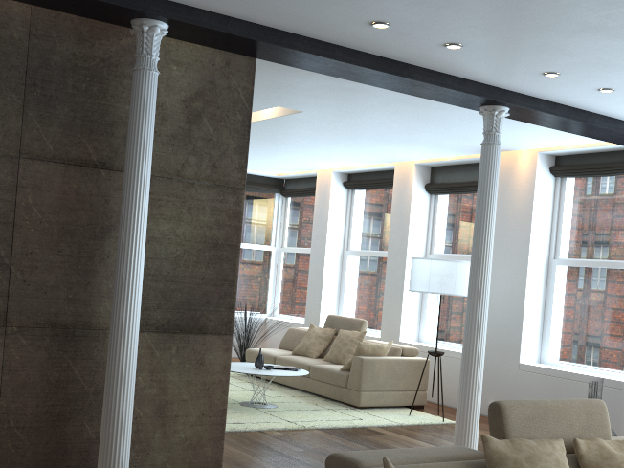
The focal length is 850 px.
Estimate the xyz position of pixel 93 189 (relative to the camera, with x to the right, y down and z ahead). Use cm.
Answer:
(-135, -27, 523)

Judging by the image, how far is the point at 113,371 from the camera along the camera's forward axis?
5.02 m

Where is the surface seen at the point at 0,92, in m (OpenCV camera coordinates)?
(-1.81, -0.82, 4.92)

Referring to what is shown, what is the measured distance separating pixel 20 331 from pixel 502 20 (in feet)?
11.0

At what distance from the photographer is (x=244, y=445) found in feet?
22.7

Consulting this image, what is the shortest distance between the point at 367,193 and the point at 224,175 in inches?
273

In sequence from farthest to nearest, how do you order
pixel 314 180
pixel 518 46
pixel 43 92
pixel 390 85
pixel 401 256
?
pixel 314 180 → pixel 401 256 → pixel 390 85 → pixel 518 46 → pixel 43 92

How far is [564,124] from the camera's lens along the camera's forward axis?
7.29 metres

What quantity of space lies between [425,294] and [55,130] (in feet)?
22.8

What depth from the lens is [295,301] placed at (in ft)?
45.2

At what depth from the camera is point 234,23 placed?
17.4 ft

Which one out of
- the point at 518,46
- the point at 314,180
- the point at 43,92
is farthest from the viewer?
the point at 314,180

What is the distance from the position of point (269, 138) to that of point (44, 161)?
5092 millimetres

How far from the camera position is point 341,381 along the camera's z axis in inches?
376

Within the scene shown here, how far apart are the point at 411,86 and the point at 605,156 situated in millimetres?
3625

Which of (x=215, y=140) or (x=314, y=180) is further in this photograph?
(x=314, y=180)

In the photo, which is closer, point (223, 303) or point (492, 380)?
point (223, 303)

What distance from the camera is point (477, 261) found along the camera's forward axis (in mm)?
6727

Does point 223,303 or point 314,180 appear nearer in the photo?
point 223,303

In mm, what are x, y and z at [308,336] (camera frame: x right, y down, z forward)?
(-44, 1328, 10951)

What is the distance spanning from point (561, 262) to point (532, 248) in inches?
13.9

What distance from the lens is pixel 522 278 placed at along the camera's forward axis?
372 inches

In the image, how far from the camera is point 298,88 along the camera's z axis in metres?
7.17
